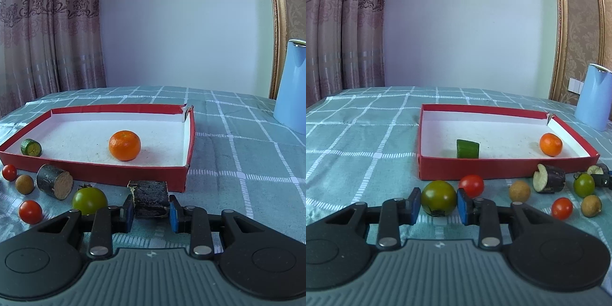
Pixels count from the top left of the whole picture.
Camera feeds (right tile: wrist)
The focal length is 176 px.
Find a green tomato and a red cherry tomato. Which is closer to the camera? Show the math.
Green tomato: pixel (438, 198), depth ≈ 14.2 cm
Red cherry tomato: pixel (471, 186), depth ≈ 17.9 cm
Comparison: 14.2 < 17.9
Closer: green tomato
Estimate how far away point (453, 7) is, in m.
0.892
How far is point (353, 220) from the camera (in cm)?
7.3
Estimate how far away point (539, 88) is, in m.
1.021
